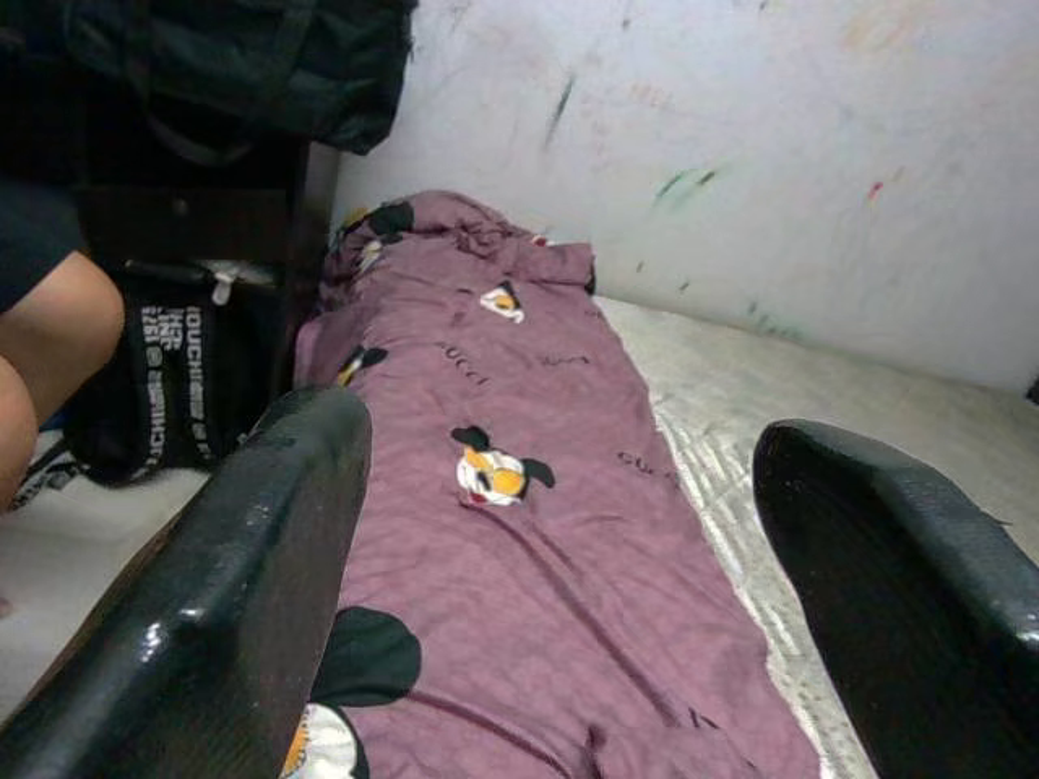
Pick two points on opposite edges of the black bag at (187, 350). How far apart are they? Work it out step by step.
True span ~ 35.2 cm
Endpoints: (138, 478), (215, 279)
Span in pixels = sqrt((215 - 138)**2 + (478 - 279)**2) = 213 px
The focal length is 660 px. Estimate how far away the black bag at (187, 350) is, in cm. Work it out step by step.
Depth = focal length * true span / span in pixels = 660 * 35.2 / 213 = 109.1 cm
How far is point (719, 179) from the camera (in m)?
1.38
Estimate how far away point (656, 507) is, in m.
0.77
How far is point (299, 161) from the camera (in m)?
0.93
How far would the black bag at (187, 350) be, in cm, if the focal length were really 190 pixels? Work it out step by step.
Depth = focal length * true span / span in pixels = 190 * 35.2 / 213 = 31.4 cm
